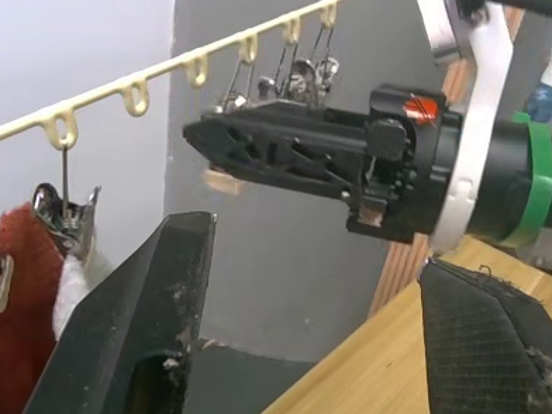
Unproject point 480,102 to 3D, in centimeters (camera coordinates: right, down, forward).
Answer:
(7.2, -3.7, 19.2)

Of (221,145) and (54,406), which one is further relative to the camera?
(221,145)

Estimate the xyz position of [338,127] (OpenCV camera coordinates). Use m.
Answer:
(0.023, -0.029, 0.205)

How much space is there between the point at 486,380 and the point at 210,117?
6.35 inches

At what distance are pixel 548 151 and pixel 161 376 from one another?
0.180 metres

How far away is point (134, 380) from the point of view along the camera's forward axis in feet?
0.198

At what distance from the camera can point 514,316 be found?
0.075 metres

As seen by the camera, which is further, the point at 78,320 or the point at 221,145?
the point at 221,145

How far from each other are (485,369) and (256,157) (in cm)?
14.7

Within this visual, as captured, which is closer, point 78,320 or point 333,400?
point 78,320

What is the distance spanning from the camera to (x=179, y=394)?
64 mm

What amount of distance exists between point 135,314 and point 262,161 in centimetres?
14.9

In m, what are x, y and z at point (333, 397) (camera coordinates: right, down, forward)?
(0.044, 0.147, 0.414)

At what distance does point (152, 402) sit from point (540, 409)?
46 mm

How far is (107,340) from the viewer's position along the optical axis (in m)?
0.064

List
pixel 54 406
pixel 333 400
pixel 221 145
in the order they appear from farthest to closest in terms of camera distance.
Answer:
1. pixel 333 400
2. pixel 221 145
3. pixel 54 406

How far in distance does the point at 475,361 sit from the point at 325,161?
0.131m

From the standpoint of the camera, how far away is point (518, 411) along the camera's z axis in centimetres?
6.6

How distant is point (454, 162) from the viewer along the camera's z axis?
0.645ft

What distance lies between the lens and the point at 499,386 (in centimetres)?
7.1

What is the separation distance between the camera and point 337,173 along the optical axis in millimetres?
205

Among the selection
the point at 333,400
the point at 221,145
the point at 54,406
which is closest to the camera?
the point at 54,406

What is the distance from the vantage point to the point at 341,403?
0.410 meters
